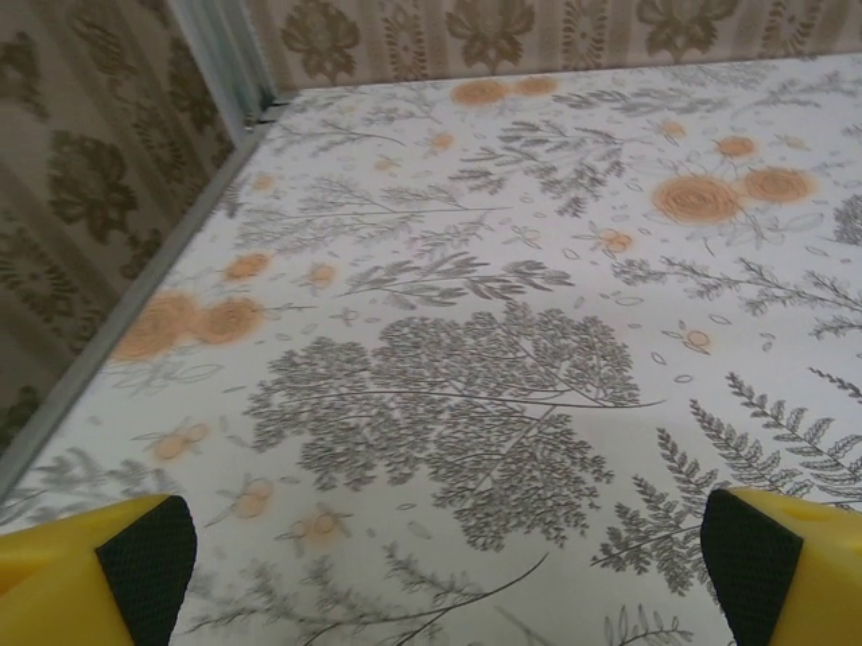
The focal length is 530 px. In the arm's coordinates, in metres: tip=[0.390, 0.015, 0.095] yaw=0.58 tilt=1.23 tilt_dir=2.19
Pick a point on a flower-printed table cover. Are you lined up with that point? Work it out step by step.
Flower-printed table cover: at (450, 370)
Going straight down, the gripper lands at: (480, 635)
Error right in the image ≈ -0.007 m
Error up in the image ≈ 0.098 m
Image right, in the arm's axes = (cos(yaw), sin(yaw)) = (cos(0.58), sin(0.58)) = (0.836, 0.548)
Image up, in the arm's axes = (-sin(yaw), cos(yaw)) = (-0.548, 0.836)
Move = error right · image right + error up · image up = -0.007 · (0.836, 0.548) + 0.098 · (-0.548, 0.836) = (-0.060, 0.078) m
New position = tip + move = (0.390, 0.015) + (-0.060, 0.078) = (0.330, 0.093) m
Distance to move = √((-0.060)² + 0.078²) = 0.098 m
Lined up (within 0.02 m)? 0.098 ≥ 0.02, so no
